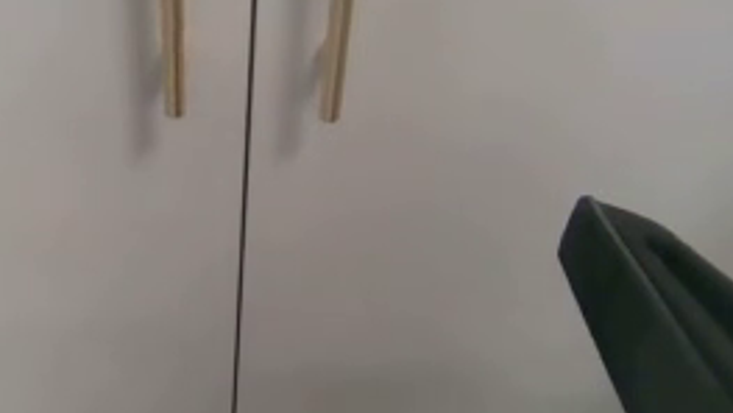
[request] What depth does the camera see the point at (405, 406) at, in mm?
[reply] 767mm
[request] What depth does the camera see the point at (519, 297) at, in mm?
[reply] 690mm
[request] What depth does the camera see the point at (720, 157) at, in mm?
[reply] 632mm
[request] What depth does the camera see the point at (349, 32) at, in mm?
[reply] 536mm
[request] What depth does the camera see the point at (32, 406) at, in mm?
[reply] 723mm
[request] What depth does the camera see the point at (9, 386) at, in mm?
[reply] 704mm
